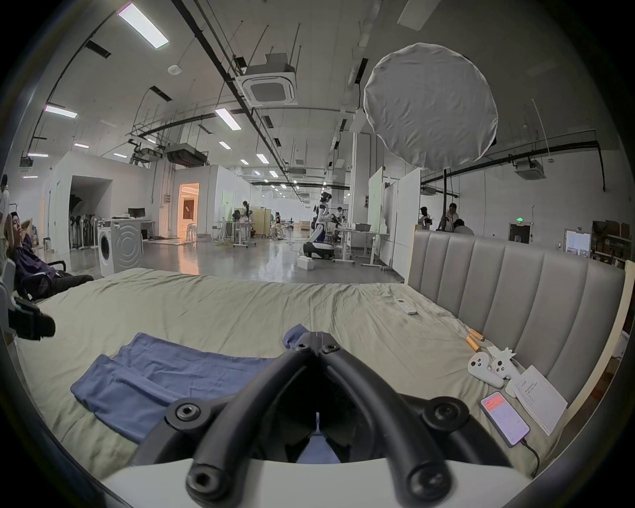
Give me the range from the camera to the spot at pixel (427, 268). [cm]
It's roughly 87.4 centimeters from the lens.
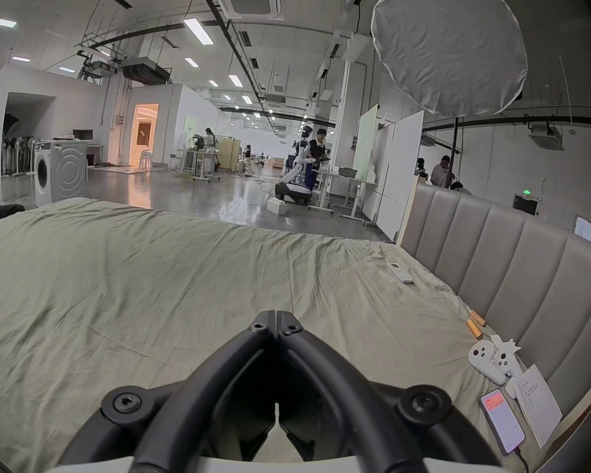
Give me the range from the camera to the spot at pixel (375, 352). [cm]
It's roughly 38.8 centimeters from the lens.
